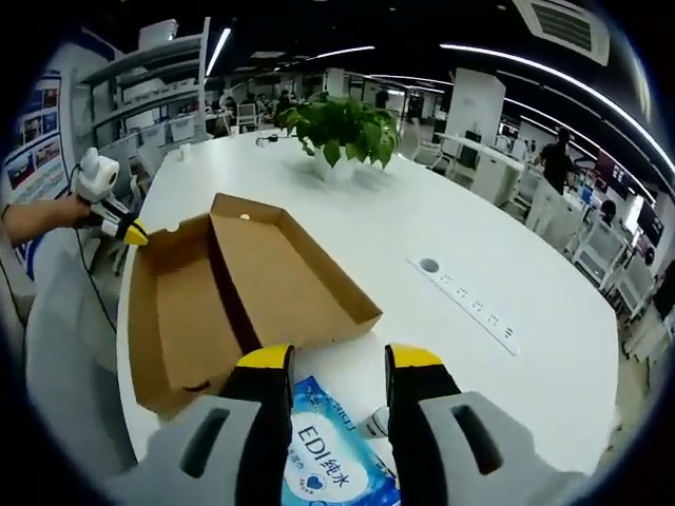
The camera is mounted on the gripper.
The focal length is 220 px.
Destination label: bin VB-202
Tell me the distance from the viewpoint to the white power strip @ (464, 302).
34.8 cm
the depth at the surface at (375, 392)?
22.8 cm
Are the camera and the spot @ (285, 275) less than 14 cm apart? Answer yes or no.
no
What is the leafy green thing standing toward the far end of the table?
It is a potted plant with green leaves.
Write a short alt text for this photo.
A wide-angle view from a gripper over a white table in a busy office, with an open cardboard box and a second hand-held gripper at the left.
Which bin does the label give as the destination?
The label gives bin VB-202 as the destination.
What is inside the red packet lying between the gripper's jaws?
The packet between the jaws is blue and white rather than red, and its contents can't be seen.
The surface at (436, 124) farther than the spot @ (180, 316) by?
429.3 cm
